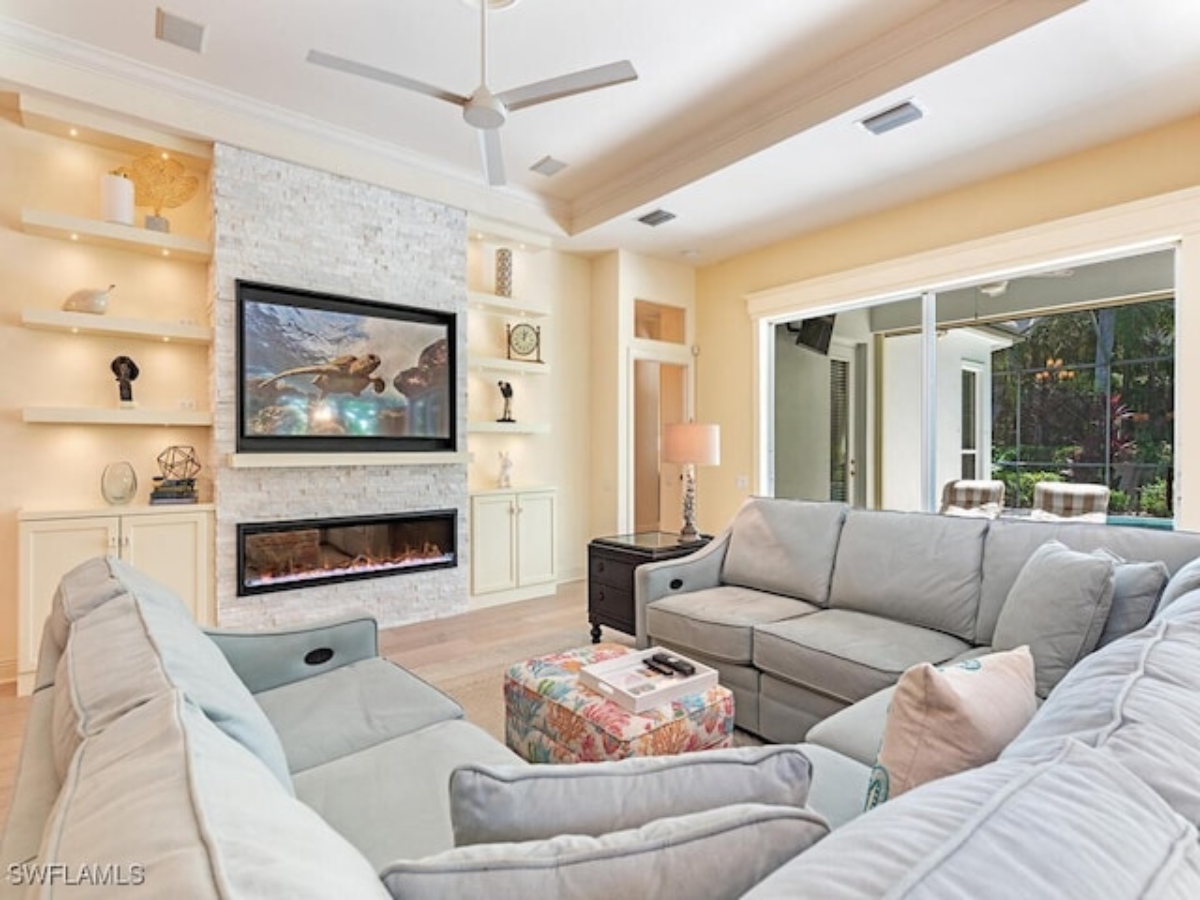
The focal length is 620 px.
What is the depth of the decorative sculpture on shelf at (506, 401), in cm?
551.8
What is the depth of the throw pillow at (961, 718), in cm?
101.0
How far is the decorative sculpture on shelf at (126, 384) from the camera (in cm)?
373.4
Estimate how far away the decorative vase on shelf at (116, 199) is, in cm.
364.3
